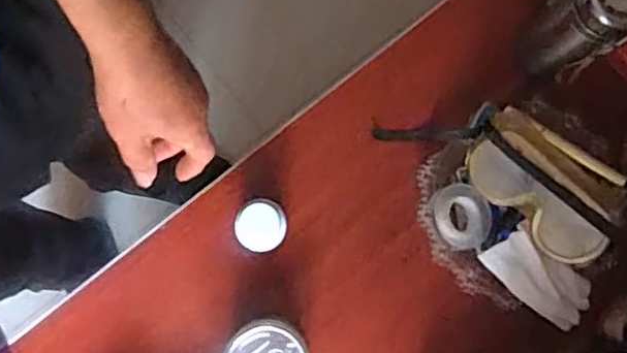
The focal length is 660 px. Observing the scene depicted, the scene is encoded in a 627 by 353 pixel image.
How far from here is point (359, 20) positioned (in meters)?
1.626

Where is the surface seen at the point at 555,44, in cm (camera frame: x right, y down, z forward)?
(23.6, -12.9, 62.8)

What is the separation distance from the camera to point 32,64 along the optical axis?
22.23 inches

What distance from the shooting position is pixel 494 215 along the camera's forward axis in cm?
69.5

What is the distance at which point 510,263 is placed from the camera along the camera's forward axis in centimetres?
68.0

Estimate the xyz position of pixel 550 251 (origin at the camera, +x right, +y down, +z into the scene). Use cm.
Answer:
(23.1, 7.1, 65.3)

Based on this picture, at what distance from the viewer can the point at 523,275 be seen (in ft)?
2.227

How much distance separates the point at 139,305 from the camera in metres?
0.739

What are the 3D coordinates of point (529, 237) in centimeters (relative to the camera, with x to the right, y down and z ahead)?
(21.4, 5.9, 66.0)

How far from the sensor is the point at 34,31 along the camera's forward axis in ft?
1.854

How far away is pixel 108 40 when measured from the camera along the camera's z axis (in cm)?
44.2

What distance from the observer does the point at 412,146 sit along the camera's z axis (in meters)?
0.731
